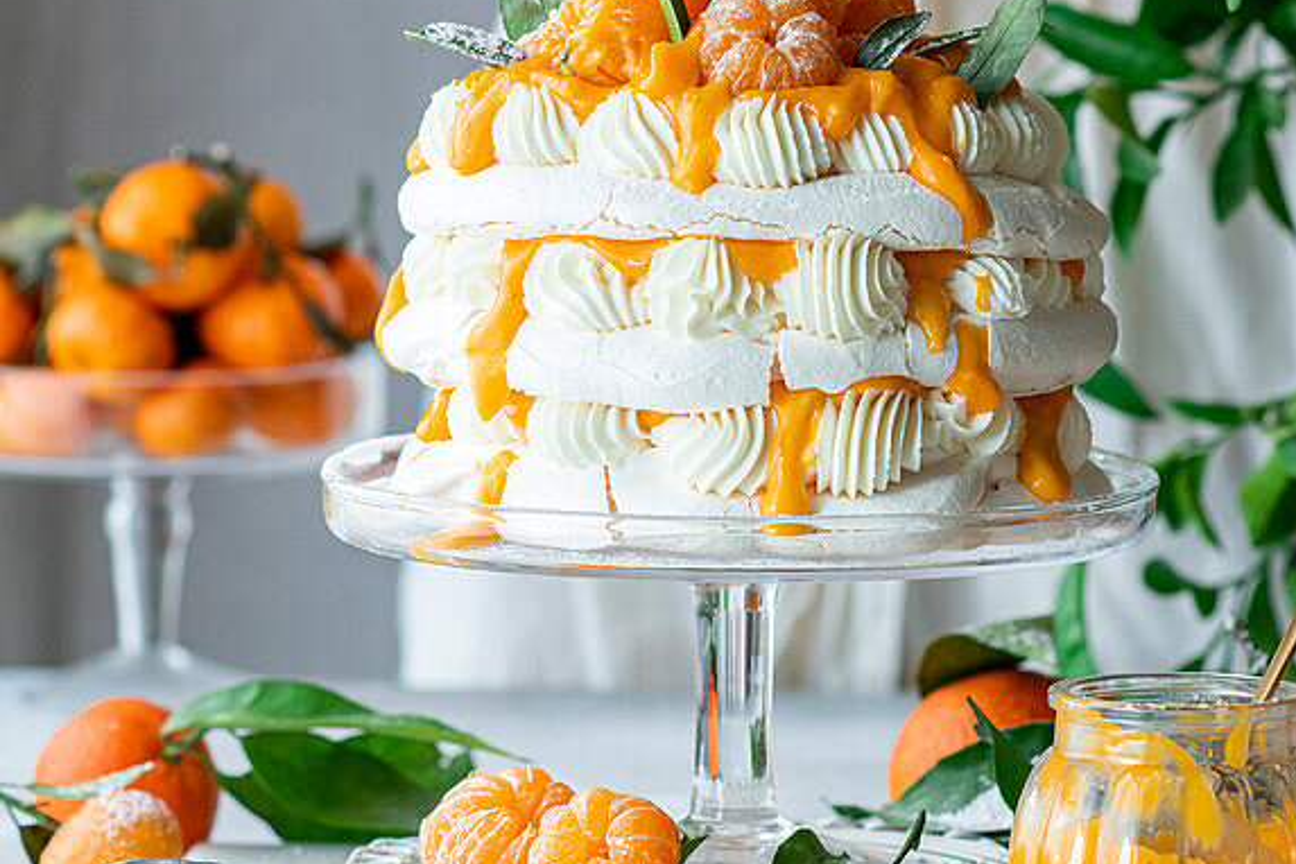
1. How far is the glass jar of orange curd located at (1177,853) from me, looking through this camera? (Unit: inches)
46.8 inches
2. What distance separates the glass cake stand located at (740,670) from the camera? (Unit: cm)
136.1 centimeters
